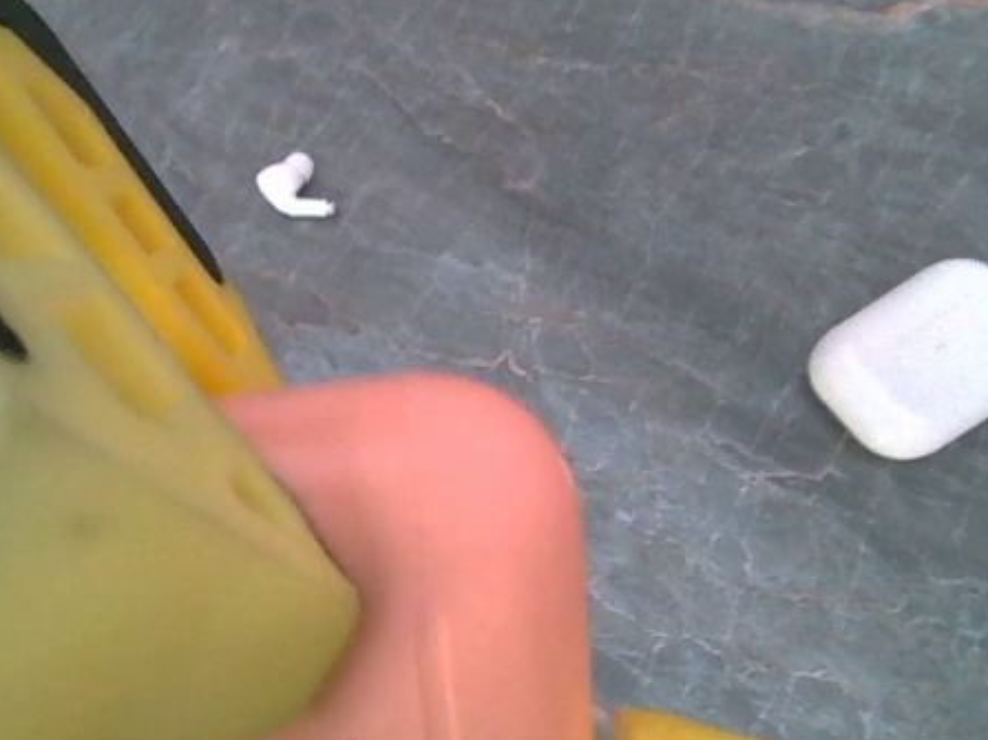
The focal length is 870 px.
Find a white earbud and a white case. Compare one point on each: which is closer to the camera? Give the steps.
White earbud: at (297, 184), depth ≈ 33.2 cm
White case: at (936, 356), depth ≈ 24.1 cm
Comparison: 24.1 < 33.2
Closer to the camera: white case
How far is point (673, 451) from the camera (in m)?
0.273
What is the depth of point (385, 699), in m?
0.071
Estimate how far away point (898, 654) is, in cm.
24.0
